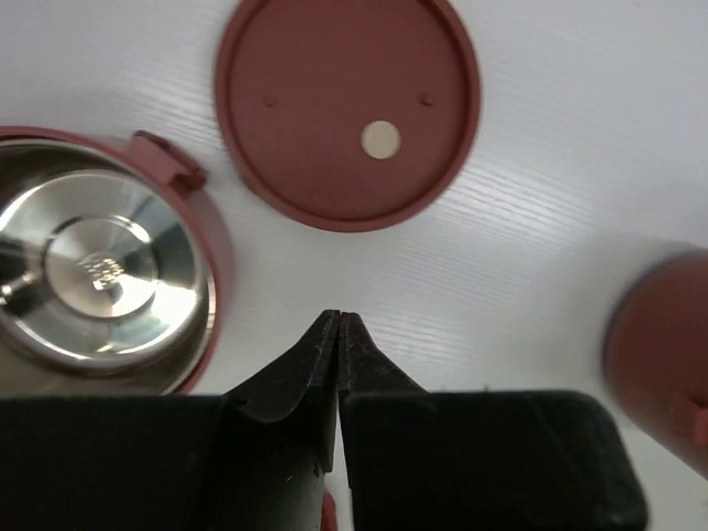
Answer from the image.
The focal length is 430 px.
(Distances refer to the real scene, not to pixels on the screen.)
Point column 448, row 186 and point column 555, row 104 are 92 mm apart.
Point column 248, row 405 and point column 30, row 44 are 246 mm apart.
Point column 669, row 75 and point column 231, row 330 are 321 mm apart.
